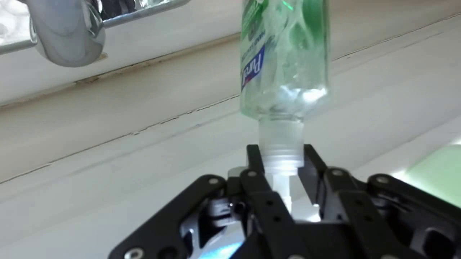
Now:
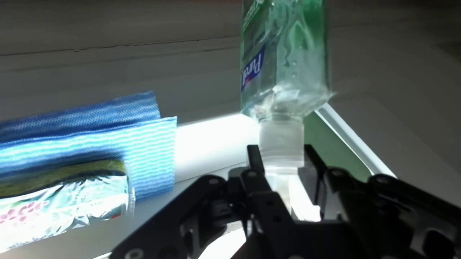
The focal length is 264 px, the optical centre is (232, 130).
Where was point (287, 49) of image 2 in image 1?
moved
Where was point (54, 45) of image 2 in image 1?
[110, 134]
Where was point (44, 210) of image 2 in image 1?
out of view
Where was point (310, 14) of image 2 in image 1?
moved
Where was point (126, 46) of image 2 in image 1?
[189, 114]
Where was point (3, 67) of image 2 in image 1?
[60, 174]
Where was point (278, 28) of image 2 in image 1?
moved
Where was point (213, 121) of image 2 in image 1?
hidden
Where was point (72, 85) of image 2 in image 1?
[139, 182]
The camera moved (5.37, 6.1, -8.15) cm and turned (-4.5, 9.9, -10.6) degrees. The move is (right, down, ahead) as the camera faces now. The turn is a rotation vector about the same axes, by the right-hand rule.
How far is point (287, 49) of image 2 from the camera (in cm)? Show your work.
In image 1: it moved, so can't triangulate
Depth ≈ 13.6 cm
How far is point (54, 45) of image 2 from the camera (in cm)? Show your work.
In image 1: (110, 134)
Lens distortion: small
Corrected for the turn = (110, 134) rotated by (4.5, -9.9, 10.6) degrees = (52, 83)
Shift in y = 83 - 45 = 38 px
Pixels from centre = 83 - 130 = -47 px
Depth = (focal length * move down - pixels from centre * move ahead) / shift = (264 * 6.1 - (-47) * (-8.15)) / 38 = (1610.4 - 383.05) / 38 = 1227.35 / 38 = 32.3 cm
